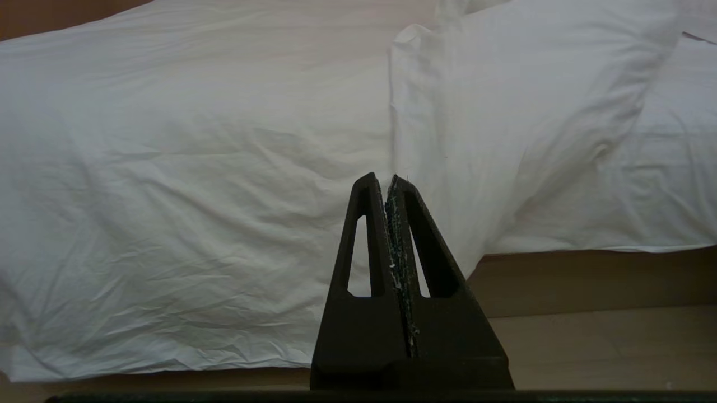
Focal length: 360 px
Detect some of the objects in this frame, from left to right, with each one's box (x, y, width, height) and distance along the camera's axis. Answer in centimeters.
1. white bed sheet: [0, 0, 717, 381], 51.7 cm
2. white pillow: [392, 0, 288, 273], 48.7 cm
3. white bed sheet: [490, 36, 227, 217], 58.1 cm

